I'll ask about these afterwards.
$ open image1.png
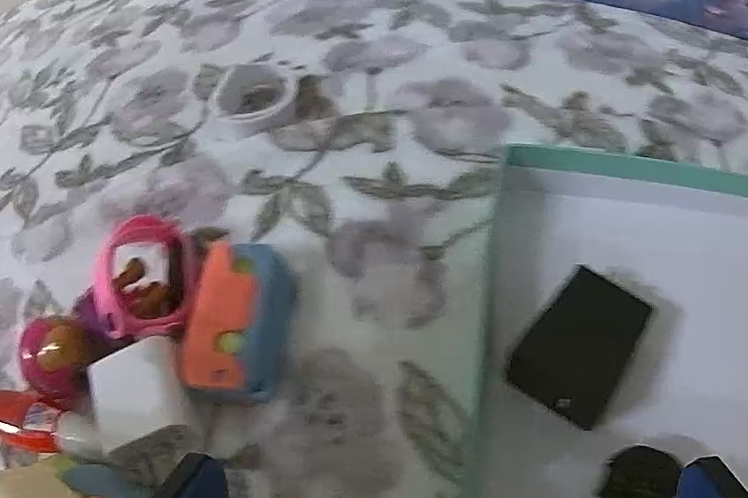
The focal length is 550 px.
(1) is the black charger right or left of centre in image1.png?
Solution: Right.
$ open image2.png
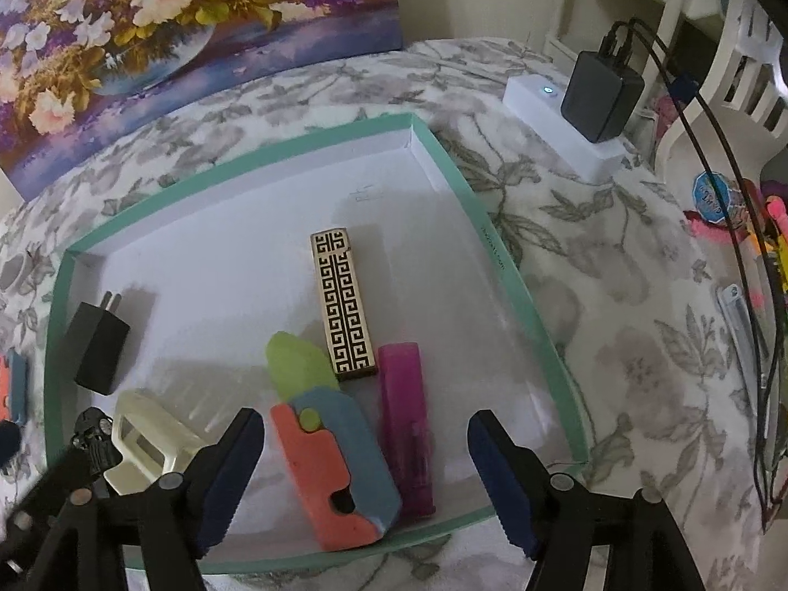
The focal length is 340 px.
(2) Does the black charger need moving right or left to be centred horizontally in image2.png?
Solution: Left.
